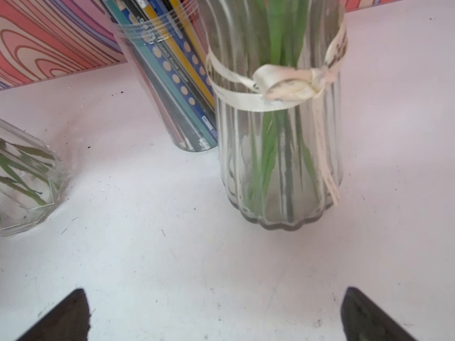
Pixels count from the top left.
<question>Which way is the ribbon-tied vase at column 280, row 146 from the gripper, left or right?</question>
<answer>right</answer>
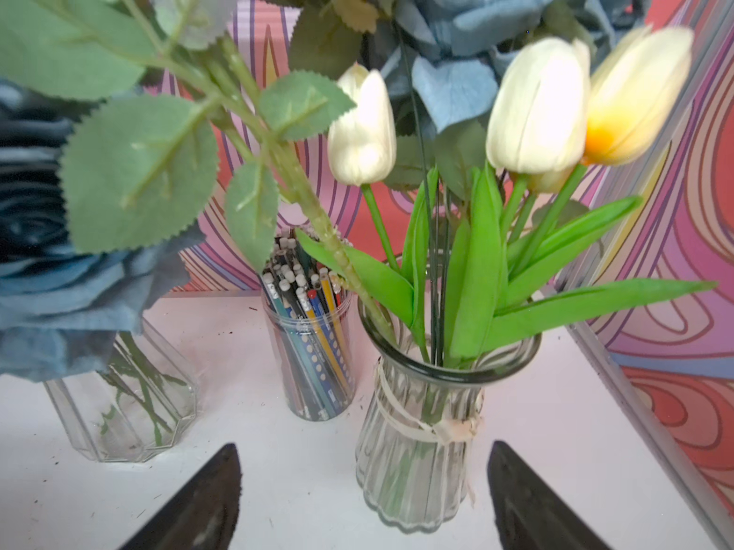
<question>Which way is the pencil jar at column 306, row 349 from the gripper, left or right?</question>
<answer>left</answer>
